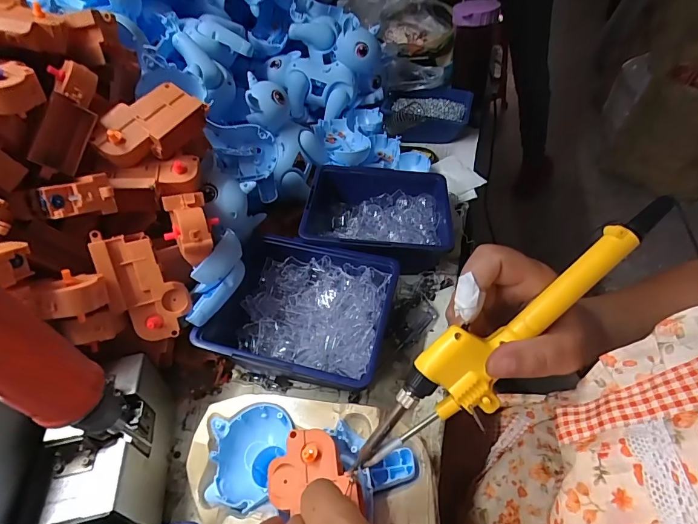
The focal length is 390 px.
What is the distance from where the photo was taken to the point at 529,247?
5.459ft

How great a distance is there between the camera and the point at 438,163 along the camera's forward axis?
595 millimetres

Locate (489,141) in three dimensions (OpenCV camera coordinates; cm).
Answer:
(29.6, -25.3, 82.0)

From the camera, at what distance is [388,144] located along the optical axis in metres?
0.616

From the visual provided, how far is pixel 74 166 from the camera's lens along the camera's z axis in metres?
0.326

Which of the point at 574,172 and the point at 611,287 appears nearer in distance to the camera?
the point at 611,287

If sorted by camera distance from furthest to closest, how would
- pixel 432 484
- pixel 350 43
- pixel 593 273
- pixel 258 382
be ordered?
pixel 350 43 → pixel 258 382 → pixel 432 484 → pixel 593 273

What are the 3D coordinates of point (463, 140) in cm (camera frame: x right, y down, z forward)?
(19.0, -20.2, 65.1)

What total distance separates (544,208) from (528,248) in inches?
6.94

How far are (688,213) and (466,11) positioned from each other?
1329mm

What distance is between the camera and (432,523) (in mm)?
260

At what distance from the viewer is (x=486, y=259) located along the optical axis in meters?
0.225

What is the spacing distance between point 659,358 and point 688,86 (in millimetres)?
1491

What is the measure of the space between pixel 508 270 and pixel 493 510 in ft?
0.705

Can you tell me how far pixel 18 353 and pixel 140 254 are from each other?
0.173m

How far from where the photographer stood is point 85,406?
19.2 cm

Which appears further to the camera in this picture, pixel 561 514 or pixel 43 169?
pixel 43 169

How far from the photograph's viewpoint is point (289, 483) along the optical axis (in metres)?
0.255

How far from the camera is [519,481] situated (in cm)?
30.4

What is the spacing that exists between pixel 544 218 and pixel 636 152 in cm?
38.4

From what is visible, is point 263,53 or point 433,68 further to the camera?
point 433,68

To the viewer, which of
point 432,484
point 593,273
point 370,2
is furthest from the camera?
point 370,2

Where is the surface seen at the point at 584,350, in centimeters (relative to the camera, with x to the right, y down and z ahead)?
(14.1, 5.2, 23.2)
